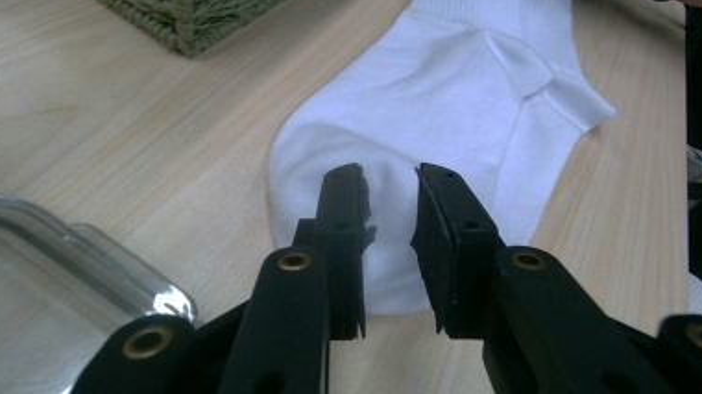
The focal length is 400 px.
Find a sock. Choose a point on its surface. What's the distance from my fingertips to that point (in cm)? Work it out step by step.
Where the fingertips would meet: at (385, 198), depth ≈ 11.4 cm
Sock: at (447, 93), depth ≈ 18.6 cm
Forward = object depth - fingertip depth = 18.6 - 11.4 = 7.2 cm
Right of the fingertips ≈ 3.5 cm
Down from the fingertips ≈ -4.4 cm
Distance = sqrt(forward^2 + right^2 + down^2) = sqrt(7.2^2 + 3.5^2 + (-4.4)^2) = 9.1 cm
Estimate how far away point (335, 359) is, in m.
0.12
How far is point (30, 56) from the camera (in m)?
0.14
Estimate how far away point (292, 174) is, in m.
0.14
